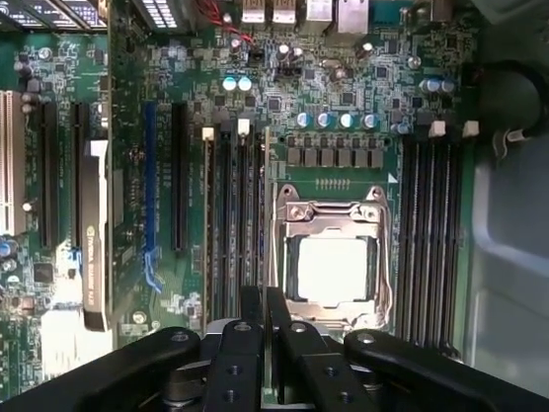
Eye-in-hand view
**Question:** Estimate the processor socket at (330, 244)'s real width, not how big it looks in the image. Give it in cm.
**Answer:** 7.1 cm.

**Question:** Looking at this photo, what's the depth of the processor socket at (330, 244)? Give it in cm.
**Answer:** 24.1 cm.

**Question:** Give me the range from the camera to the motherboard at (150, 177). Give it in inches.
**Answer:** 9.4 in.

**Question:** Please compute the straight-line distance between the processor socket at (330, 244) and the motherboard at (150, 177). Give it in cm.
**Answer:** 11.8 cm.

